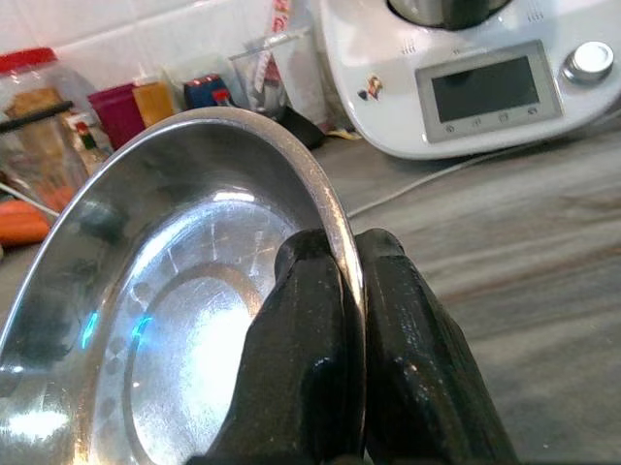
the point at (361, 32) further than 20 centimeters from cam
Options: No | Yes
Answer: Yes
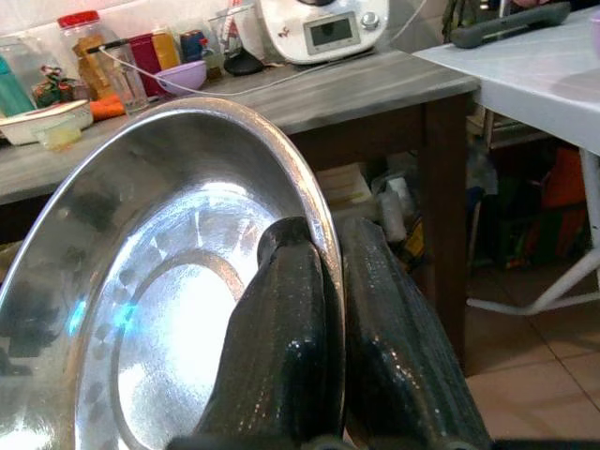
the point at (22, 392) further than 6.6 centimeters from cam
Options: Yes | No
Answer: Yes
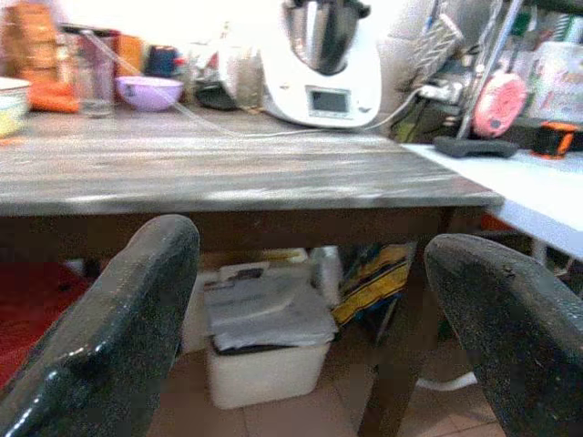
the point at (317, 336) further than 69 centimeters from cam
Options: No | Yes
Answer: Yes
